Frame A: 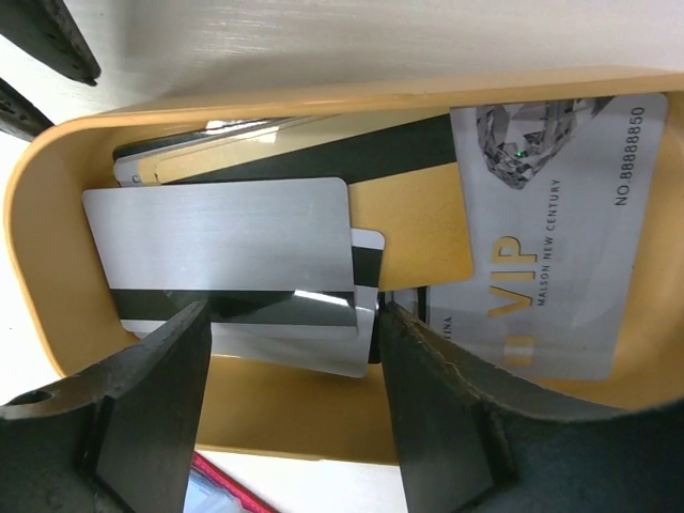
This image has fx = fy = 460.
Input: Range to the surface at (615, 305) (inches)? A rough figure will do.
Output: Around 6 in
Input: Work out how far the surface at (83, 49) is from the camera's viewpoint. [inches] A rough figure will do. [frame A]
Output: Around 4 in
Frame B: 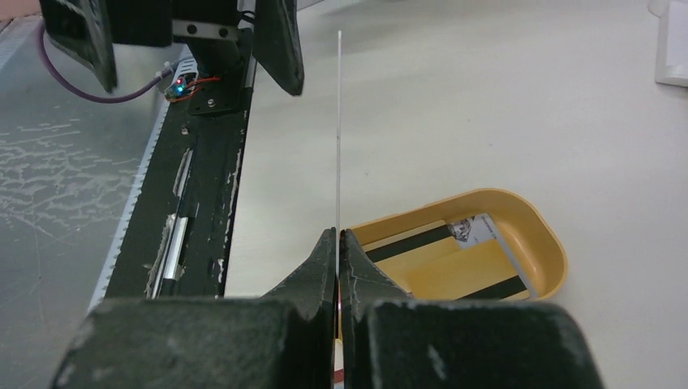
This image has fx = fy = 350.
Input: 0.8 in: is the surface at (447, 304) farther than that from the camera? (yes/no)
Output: Yes
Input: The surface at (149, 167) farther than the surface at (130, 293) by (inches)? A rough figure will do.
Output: Around 4 in
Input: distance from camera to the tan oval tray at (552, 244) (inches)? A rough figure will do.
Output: Around 11 in
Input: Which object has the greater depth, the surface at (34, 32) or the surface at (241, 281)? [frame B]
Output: The surface at (34, 32)
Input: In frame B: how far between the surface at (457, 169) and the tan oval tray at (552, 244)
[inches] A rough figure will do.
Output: Around 5 in
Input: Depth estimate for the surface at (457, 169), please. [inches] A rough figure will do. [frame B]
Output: Around 14 in
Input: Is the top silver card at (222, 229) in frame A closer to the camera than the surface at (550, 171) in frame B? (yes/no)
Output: Yes
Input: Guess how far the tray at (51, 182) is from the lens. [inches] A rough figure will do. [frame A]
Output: Around 5 in
